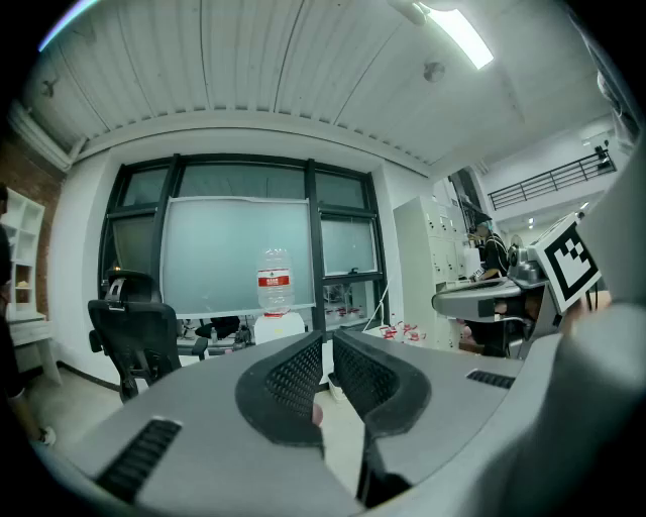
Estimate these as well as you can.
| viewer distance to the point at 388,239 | 1.78 m. |
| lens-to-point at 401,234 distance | 1.59 m. |
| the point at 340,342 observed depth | 0.10 m. |
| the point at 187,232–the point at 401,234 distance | 2.25 m. |
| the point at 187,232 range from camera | 1.20 m. |
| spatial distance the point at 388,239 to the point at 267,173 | 1.66 m. |
